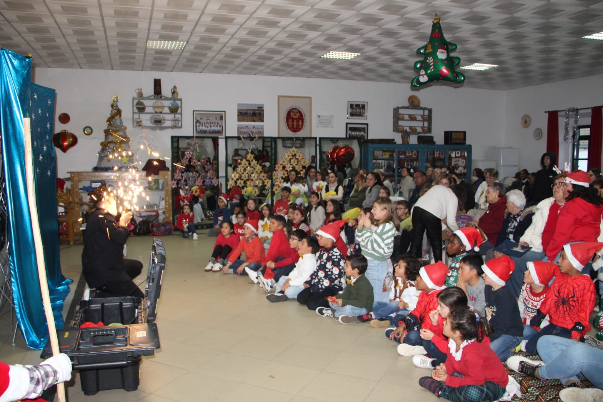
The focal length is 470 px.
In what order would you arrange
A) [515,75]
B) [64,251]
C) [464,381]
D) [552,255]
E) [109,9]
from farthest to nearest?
[515,75] → [64,251] → [109,9] → [552,255] → [464,381]

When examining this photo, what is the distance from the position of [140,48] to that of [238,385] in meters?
6.78

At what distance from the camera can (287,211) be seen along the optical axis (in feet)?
28.5

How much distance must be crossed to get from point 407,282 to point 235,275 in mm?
3004

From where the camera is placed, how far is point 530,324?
13.6 ft

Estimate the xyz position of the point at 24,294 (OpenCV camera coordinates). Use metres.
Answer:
(-2.44, 0.83, 4.17)

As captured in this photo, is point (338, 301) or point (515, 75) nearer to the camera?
point (338, 301)

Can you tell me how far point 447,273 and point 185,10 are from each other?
477 centimetres

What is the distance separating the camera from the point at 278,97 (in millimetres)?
11443

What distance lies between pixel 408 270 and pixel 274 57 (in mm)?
6015

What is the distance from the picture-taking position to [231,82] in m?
11.1

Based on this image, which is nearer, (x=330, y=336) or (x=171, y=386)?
(x=171, y=386)

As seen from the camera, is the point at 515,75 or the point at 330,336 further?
the point at 515,75

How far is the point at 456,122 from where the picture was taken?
1313 cm

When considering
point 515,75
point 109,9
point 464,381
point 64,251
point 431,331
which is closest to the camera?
point 464,381

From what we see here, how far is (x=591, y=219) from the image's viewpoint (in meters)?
4.57

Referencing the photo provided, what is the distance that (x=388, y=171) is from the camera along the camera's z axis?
11880 millimetres

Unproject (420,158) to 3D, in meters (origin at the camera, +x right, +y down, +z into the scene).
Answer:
(3.04, -1.09, 12.13)

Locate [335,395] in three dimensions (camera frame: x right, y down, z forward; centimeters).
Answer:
(24, 139, 339)

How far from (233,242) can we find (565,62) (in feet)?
25.5

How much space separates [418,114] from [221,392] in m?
10.6

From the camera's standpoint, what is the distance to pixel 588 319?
4.00 m

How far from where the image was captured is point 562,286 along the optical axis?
3845 mm
